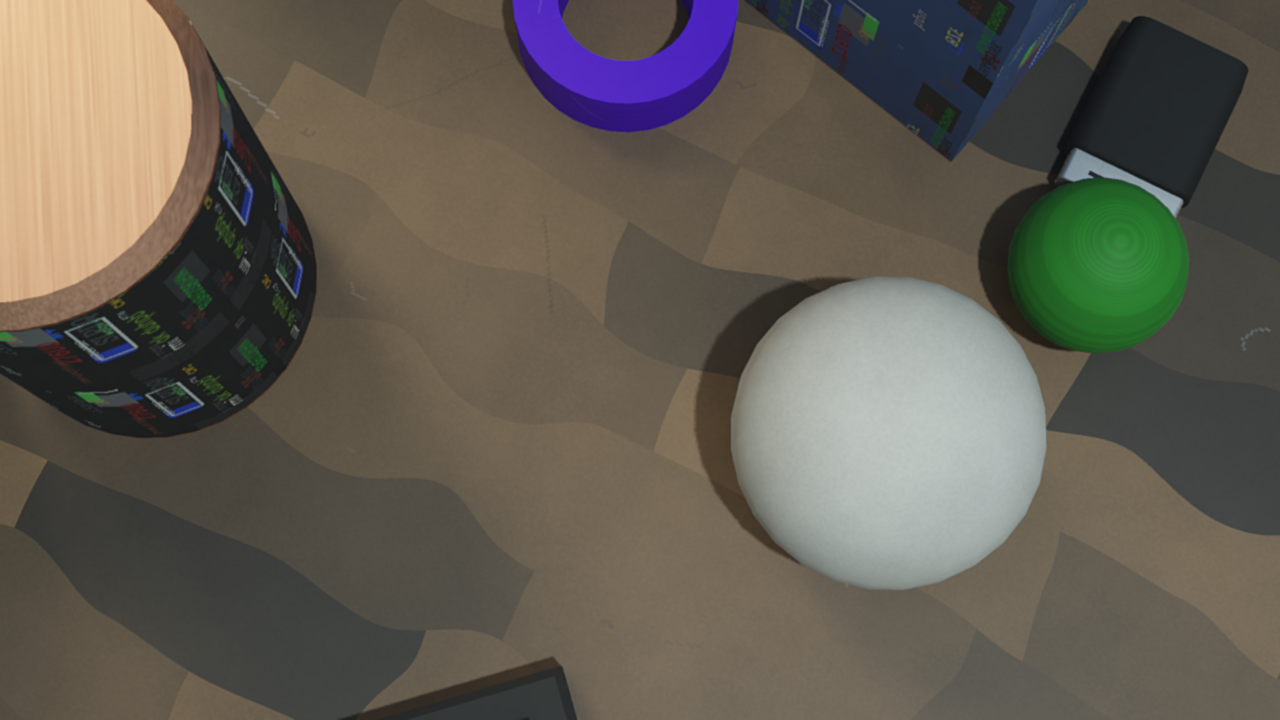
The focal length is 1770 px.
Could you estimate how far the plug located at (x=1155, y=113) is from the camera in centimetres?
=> 41.8 cm
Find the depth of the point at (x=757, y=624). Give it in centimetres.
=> 40.1 cm
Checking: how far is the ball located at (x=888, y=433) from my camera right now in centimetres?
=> 34.4 cm
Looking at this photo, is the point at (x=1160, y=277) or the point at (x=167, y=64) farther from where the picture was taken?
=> the point at (x=1160, y=277)
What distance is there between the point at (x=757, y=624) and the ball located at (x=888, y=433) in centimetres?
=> 7.6 cm
